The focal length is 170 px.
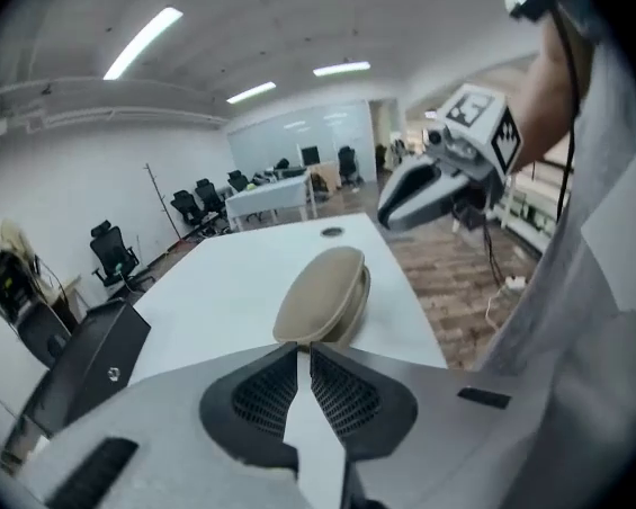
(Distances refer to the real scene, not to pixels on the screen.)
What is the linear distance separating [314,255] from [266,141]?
532.3 centimetres

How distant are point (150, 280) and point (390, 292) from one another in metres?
3.025

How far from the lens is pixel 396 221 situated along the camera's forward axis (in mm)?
175

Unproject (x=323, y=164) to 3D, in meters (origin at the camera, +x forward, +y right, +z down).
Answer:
(3.959, 0.164, -2.218)

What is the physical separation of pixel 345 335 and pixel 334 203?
3401mm

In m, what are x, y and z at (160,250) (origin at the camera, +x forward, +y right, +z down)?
(2.475, -2.984, -0.095)

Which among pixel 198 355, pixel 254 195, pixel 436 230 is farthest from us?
pixel 436 230

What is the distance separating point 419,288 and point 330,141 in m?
4.567

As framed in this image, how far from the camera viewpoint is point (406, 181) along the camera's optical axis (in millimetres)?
195

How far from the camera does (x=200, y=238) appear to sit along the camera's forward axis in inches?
112.00

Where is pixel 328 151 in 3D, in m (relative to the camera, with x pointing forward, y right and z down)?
(4.384, 0.320, -2.888)

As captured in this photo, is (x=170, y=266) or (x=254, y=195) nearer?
(x=254, y=195)

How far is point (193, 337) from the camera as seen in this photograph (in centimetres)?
20.2

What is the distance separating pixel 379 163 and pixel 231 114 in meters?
4.866

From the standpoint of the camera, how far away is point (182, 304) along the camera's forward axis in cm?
27.0

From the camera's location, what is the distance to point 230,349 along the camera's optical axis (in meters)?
0.187

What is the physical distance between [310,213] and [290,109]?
3315mm

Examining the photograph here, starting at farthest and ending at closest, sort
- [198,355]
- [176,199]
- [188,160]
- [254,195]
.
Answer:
1. [188,160]
2. [176,199]
3. [254,195]
4. [198,355]

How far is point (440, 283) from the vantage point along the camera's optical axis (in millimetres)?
1192

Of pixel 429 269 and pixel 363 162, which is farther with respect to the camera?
pixel 363 162

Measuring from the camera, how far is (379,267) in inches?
11.47

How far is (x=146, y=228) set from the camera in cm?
219.0

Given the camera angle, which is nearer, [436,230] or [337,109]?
[436,230]
